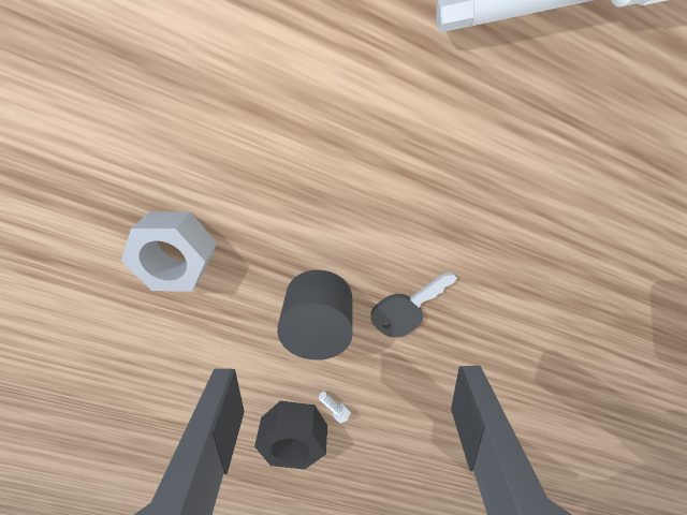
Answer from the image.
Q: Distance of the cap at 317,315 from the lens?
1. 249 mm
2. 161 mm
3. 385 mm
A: 2. 161 mm
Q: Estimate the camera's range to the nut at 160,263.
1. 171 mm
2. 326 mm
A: 1. 171 mm
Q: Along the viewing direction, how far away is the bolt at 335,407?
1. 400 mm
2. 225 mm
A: 2. 225 mm
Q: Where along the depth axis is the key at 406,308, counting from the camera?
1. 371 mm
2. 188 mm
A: 2. 188 mm
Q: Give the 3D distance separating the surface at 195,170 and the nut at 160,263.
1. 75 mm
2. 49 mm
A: 2. 49 mm
